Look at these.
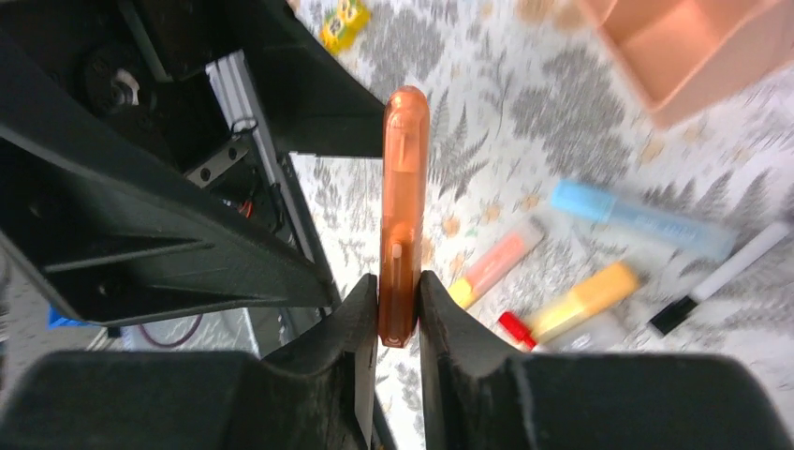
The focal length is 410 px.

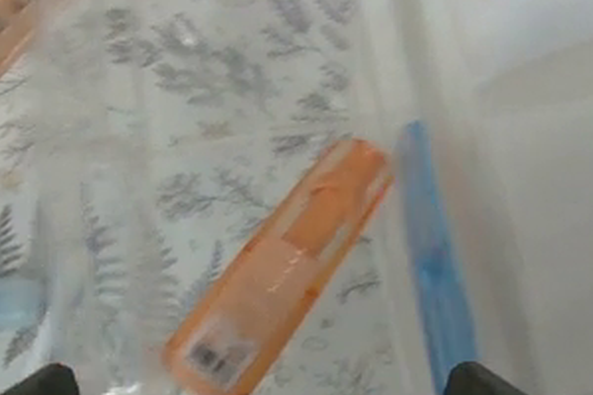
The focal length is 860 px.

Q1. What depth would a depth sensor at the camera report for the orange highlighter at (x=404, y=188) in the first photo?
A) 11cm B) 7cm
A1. A

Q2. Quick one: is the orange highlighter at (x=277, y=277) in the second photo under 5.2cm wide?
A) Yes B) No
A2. A

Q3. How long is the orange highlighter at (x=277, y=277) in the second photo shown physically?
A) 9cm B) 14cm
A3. A

